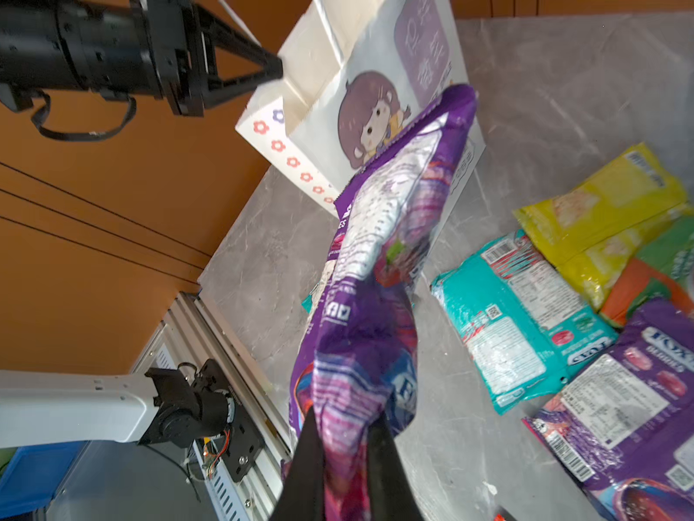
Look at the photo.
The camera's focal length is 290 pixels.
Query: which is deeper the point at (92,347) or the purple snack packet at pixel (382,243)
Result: point at (92,347)
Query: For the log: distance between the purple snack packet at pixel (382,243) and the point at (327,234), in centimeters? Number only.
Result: 43.5
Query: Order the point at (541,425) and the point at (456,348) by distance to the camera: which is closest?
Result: point at (541,425)
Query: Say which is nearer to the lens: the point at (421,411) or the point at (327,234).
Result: point at (421,411)
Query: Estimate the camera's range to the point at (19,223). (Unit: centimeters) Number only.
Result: 46.7
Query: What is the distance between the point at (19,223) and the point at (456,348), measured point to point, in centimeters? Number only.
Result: 69.2
